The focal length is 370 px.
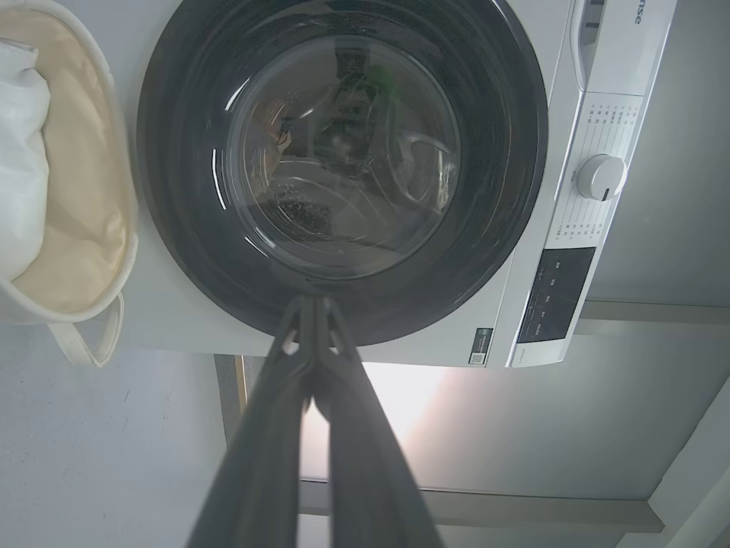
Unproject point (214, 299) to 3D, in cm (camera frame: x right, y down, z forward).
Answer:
(-21.4, 3.7, 51.3)

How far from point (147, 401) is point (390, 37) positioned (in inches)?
40.20

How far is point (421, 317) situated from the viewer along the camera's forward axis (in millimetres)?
520

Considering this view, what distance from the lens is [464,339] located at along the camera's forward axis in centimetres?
58.8

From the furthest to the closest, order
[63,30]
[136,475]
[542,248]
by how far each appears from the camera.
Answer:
[136,475], [542,248], [63,30]

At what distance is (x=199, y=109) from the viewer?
0.416 m

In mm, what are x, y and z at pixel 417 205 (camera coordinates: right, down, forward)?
(68, -90, 506)

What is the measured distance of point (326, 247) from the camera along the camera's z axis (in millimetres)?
531

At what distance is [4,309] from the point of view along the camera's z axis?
0.313 metres

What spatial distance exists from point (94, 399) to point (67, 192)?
1.639 feet

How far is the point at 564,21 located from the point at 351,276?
0.381 m

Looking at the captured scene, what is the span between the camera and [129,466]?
89.0cm

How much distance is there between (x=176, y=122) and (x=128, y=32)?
0.399 feet

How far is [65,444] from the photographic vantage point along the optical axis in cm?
64.9

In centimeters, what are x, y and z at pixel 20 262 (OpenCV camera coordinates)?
(-40.2, -1.3, 38.6)

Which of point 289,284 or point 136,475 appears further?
point 136,475

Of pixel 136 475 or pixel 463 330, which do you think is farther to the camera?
pixel 136 475

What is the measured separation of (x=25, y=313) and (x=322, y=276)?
0.334 meters

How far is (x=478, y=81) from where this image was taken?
0.425 m

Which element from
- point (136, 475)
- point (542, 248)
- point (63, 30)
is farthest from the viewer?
point (136, 475)

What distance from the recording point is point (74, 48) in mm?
370

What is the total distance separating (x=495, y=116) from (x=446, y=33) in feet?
0.347
